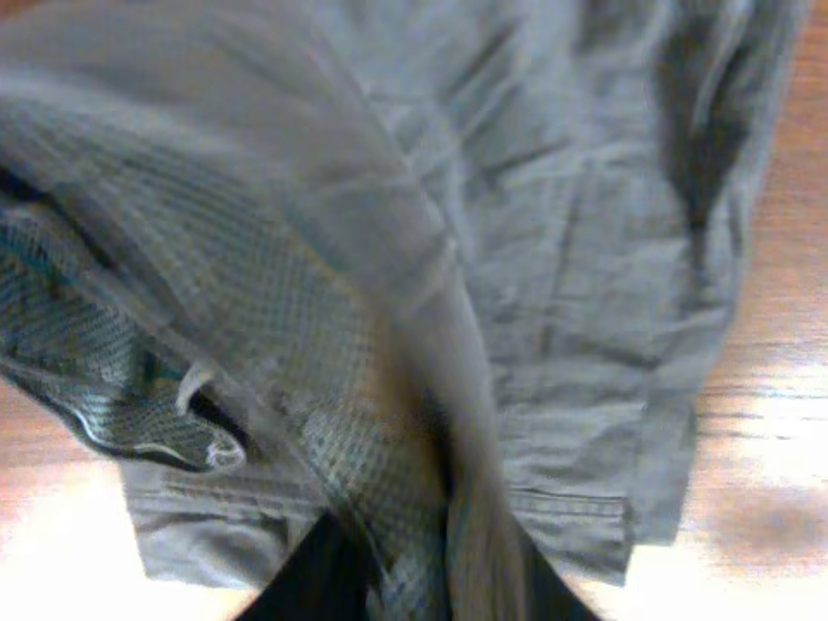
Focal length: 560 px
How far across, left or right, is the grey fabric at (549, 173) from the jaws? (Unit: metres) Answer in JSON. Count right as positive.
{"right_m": 0.056}

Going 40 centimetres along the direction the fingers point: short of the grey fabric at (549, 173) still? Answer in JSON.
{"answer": false}

